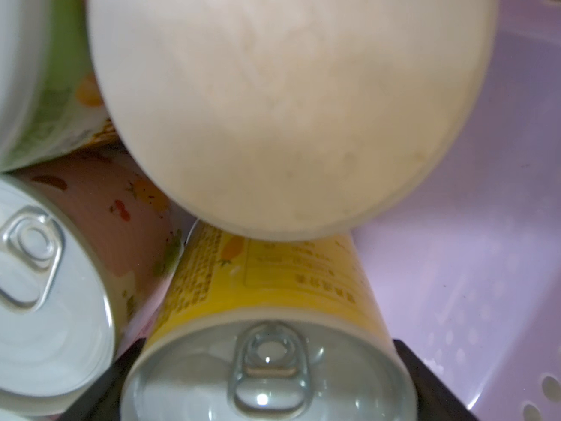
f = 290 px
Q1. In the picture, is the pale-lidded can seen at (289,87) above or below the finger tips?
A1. above

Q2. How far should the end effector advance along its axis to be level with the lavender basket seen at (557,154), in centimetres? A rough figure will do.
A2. around 4 centimetres

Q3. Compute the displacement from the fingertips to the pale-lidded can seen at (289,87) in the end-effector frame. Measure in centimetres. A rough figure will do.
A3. right 0 centimetres, up 8 centimetres, back 1 centimetre

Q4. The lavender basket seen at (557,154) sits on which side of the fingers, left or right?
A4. right

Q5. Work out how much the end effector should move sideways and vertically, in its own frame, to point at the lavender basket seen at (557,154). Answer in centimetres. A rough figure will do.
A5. right 11 centimetres, up 5 centimetres

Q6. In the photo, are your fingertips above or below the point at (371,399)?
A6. above

